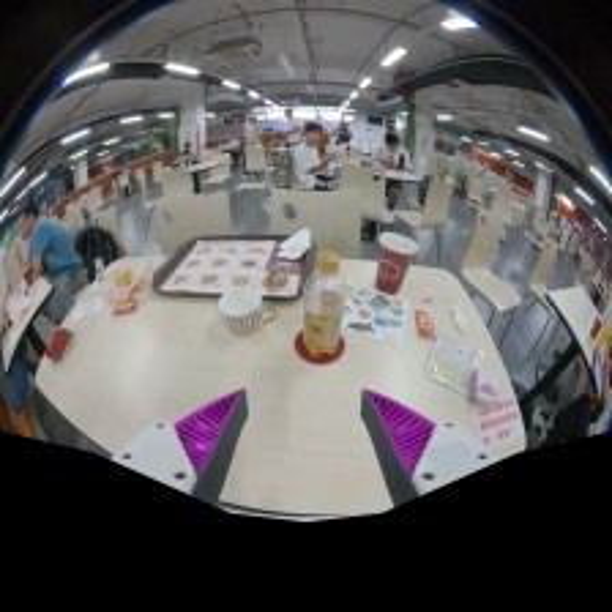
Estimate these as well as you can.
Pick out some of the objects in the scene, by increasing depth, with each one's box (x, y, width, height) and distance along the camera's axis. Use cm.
1. plastic bottle: [303, 251, 44, 107], 32.2 cm
2. red round coaster: [295, 331, 49, 35], 41.4 cm
3. red paper cup: [374, 232, 44, 63], 46.8 cm
4. red sauce packet: [415, 311, 22, 28], 47.3 cm
5. red sauce packet: [112, 298, 25, 16], 47.7 cm
6. brown serving tray: [153, 235, 164, 66], 61.1 cm
7. white crumpled napkin: [279, 230, 32, 30], 64.5 cm
8. beige chair: [153, 191, 79, 63], 83.7 cm
9. beige chair: [270, 189, 91, 71], 86.1 cm
10. beige chair: [459, 208, 63, 120], 124.7 cm
11. beige chair: [339, 164, 46, 60], 156.7 cm
12. beige chair: [396, 178, 58, 87], 159.3 cm
13. beige chair: [158, 169, 36, 30], 197.1 cm
14. beige chair: [467, 175, 17, 33], 318.1 cm
15. beige chair: [202, 153, 30, 33], 320.7 cm

